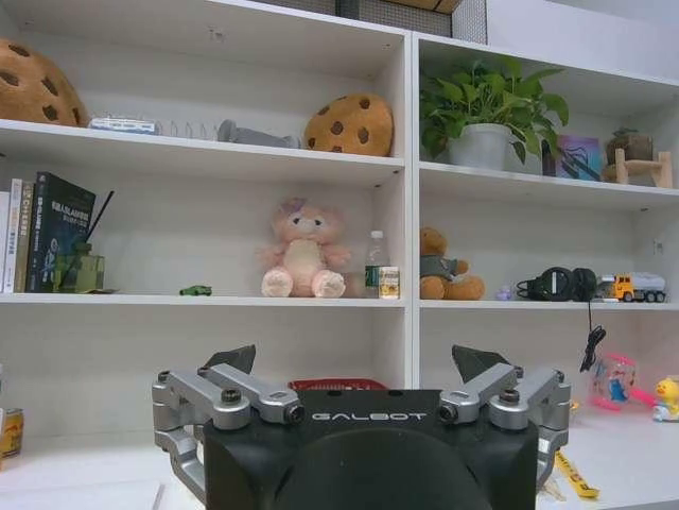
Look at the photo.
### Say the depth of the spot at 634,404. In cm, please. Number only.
137.6

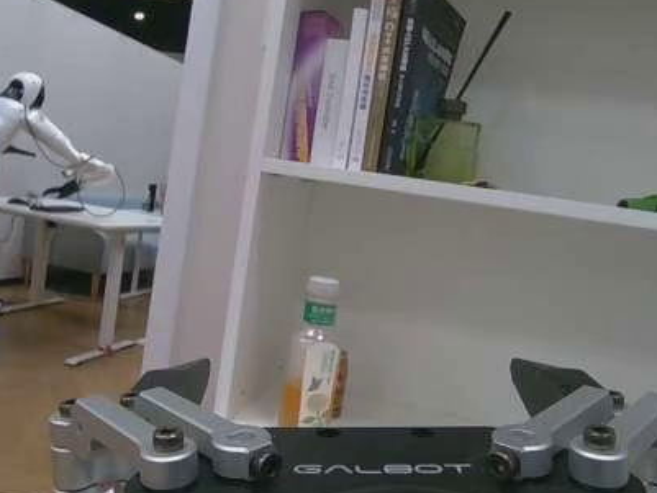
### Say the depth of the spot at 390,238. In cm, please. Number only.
100.5

